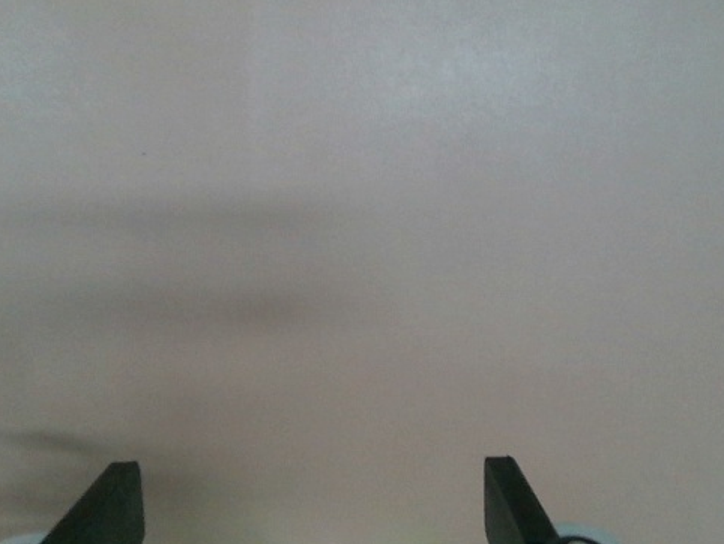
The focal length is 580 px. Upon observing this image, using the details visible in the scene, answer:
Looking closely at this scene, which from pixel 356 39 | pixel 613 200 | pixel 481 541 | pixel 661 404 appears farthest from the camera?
pixel 481 541

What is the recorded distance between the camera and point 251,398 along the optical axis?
672 millimetres

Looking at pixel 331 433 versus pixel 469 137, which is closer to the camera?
pixel 469 137

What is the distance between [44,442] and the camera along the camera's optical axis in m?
0.684

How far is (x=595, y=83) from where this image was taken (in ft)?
1.925

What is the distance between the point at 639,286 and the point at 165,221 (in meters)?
0.520

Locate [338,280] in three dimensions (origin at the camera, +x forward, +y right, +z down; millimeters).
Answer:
(637, -26, 9)

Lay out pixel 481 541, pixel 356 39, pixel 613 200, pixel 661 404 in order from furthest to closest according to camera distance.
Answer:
pixel 481 541 → pixel 661 404 → pixel 613 200 → pixel 356 39

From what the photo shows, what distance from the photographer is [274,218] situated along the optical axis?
619 mm

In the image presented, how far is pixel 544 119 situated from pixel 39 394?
64.0cm

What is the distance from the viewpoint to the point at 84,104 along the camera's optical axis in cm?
58.7

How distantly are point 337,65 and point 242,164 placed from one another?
141 mm

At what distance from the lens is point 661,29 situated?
1.883 feet

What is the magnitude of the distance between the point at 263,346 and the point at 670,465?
0.502 metres

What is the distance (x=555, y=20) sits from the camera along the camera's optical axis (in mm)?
571

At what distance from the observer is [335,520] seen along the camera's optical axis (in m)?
0.714

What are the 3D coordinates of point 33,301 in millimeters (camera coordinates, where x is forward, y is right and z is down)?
(640, -366, 32)

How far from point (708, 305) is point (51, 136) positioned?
2.405 feet

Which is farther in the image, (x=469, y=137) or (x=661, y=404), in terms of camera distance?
(x=661, y=404)

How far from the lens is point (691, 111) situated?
595mm

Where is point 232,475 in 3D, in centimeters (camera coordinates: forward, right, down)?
(69.7, -15.5, 24.2)

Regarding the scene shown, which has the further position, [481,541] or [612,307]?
[481,541]

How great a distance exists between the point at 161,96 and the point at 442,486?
0.542 metres
